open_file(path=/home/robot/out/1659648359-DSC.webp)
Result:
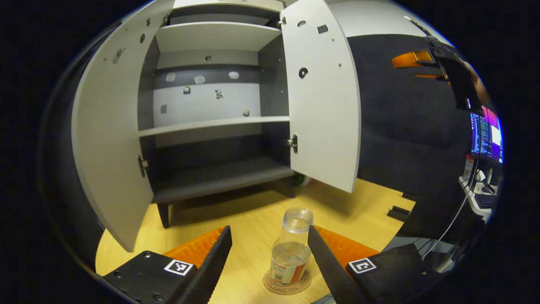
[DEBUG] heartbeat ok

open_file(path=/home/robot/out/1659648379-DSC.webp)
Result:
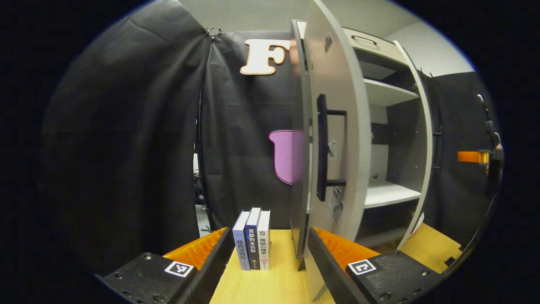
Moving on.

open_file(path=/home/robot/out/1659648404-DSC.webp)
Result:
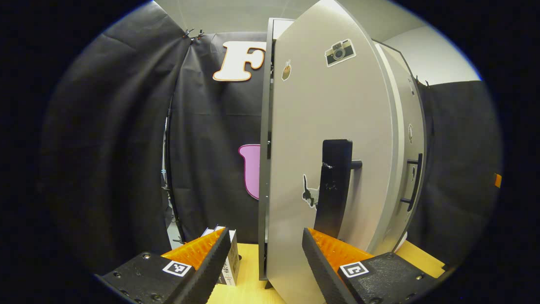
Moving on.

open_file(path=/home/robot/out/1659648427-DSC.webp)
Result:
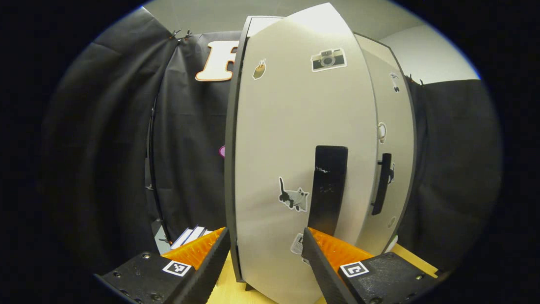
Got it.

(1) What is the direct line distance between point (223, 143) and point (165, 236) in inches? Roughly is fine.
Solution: 26
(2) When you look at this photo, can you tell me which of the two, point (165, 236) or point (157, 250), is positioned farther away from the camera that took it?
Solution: point (165, 236)
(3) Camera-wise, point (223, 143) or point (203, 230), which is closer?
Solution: point (203, 230)
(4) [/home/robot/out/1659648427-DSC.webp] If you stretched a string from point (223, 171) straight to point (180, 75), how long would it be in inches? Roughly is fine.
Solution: 23
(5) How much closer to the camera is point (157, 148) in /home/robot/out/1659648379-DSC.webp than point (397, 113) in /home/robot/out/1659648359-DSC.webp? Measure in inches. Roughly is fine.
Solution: 17
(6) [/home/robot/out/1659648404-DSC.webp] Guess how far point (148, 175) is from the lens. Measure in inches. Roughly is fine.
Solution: 19
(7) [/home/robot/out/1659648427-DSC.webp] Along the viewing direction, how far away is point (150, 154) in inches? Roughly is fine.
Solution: 22
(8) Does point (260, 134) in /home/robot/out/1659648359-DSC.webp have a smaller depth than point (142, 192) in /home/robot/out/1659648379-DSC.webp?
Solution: no
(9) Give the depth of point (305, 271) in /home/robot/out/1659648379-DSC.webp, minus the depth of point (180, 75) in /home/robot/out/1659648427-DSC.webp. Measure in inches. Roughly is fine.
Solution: -7
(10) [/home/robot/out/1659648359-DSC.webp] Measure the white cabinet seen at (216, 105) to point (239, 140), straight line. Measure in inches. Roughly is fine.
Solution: 8
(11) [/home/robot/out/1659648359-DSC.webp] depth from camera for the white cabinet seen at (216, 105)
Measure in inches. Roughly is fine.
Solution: 25
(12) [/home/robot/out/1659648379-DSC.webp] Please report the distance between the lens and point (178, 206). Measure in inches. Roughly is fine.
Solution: 22
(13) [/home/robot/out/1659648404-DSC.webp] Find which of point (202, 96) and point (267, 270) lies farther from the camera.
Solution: point (202, 96)
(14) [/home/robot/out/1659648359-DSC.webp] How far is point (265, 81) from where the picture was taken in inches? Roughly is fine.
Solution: 25
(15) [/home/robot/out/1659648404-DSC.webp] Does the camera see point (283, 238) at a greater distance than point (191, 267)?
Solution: yes
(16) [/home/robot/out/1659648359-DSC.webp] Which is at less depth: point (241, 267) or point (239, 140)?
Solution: point (241, 267)
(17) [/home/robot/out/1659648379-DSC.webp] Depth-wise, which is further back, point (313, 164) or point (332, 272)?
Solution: point (313, 164)
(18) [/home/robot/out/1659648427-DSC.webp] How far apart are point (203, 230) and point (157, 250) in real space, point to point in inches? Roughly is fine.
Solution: 16
